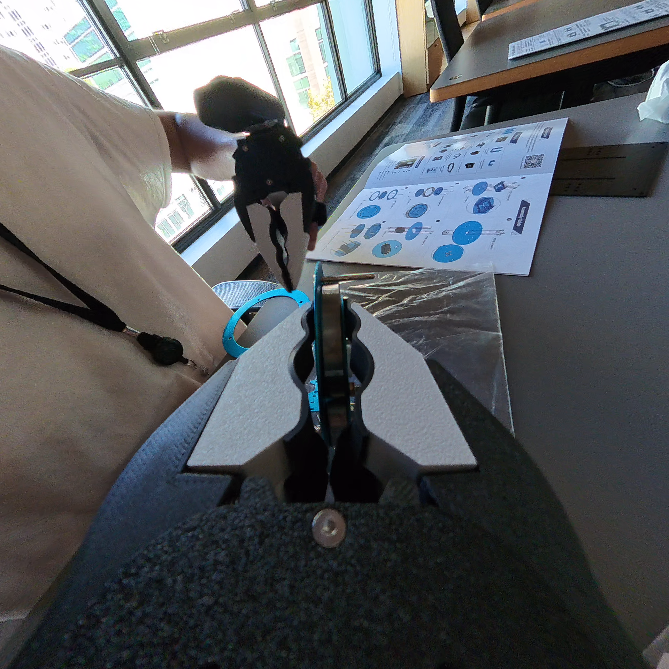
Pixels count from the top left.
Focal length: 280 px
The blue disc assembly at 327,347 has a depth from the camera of 12.2 cm.
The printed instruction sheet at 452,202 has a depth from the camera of 40.0 cm.
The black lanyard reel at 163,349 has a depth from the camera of 29.9 cm.
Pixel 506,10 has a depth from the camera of 148.5 cm.
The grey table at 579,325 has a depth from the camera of 22.6 cm.
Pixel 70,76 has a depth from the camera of 30.7 cm.
